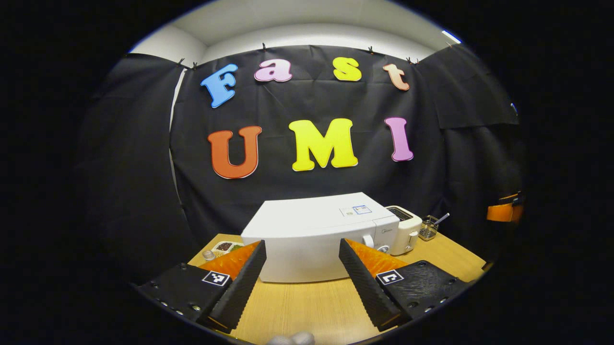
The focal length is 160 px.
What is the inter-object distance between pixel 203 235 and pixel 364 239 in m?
0.861

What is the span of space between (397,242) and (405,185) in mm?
492

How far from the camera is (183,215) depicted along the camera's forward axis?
2.023ft

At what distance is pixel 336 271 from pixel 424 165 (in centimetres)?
82.1

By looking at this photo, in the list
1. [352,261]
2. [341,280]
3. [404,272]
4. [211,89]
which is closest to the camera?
[404,272]

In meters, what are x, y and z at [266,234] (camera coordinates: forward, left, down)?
(0.298, 0.083, 0.144)

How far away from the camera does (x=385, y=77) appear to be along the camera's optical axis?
2.252 feet

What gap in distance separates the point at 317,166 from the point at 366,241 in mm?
505

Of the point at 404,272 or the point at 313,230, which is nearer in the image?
the point at 404,272

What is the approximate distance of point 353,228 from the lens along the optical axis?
30.1 centimetres

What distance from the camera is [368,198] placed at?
0.474 meters

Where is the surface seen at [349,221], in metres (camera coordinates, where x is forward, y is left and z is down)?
(0.329, -0.102, 0.123)

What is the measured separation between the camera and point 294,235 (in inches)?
11.61

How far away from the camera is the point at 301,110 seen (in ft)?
2.309

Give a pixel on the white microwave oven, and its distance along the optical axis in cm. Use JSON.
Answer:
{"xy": [312, 239], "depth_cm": 29.6}

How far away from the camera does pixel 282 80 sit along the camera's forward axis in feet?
2.181

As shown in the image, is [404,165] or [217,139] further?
[404,165]

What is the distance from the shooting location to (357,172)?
29.66 inches
